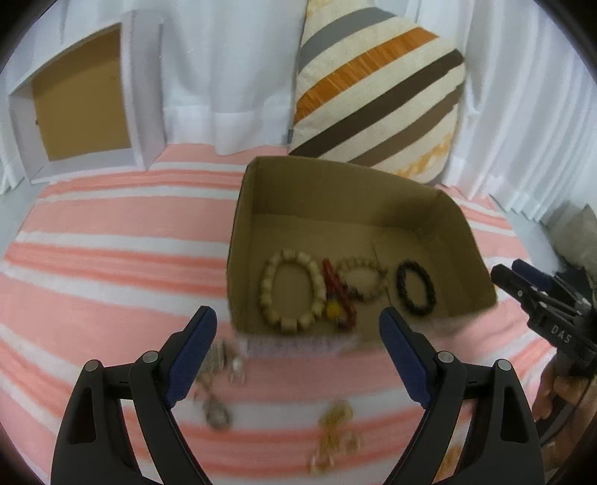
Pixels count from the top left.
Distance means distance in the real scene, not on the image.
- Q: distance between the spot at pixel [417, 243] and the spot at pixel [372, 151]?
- About 19.9 centimeters apart.
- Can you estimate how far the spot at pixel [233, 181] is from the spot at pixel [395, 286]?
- It's about 29.9 centimeters.
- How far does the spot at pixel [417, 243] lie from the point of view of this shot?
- Roughly 34.2 centimeters.
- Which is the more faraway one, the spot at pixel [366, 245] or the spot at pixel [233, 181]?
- The spot at pixel [233, 181] is more distant.
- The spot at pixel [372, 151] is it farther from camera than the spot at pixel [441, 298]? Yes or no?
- yes
